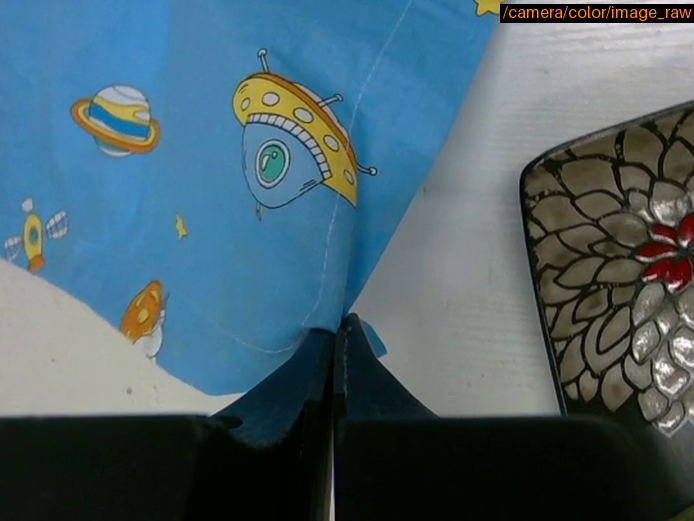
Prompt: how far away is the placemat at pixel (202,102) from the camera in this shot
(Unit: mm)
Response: 241 millimeters

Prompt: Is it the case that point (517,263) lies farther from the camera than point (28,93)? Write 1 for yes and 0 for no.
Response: 0

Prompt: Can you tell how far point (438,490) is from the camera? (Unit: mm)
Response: 31 millimeters

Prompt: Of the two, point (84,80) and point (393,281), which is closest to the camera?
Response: point (393,281)

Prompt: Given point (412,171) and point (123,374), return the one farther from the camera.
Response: point (123,374)

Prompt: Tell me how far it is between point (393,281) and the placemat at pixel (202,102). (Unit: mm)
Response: 124 millimeters

